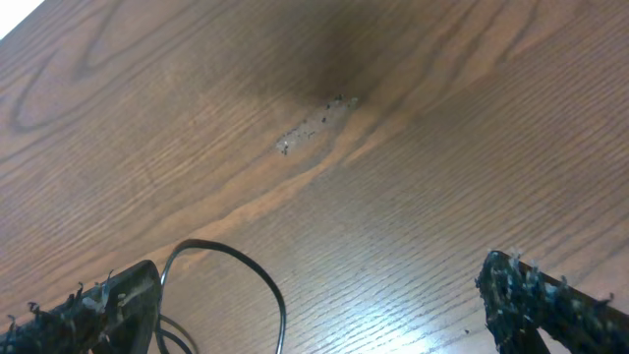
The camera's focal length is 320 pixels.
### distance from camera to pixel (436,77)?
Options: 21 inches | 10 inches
10 inches

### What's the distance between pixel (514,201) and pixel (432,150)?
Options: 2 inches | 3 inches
3 inches

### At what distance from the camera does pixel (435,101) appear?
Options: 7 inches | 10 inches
10 inches

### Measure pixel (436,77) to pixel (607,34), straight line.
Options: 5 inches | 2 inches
5 inches

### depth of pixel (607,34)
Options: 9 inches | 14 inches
9 inches

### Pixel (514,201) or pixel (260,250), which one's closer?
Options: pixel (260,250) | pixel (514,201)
pixel (514,201)

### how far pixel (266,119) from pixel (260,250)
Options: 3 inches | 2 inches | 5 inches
5 inches

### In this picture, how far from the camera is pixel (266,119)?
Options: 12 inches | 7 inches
12 inches

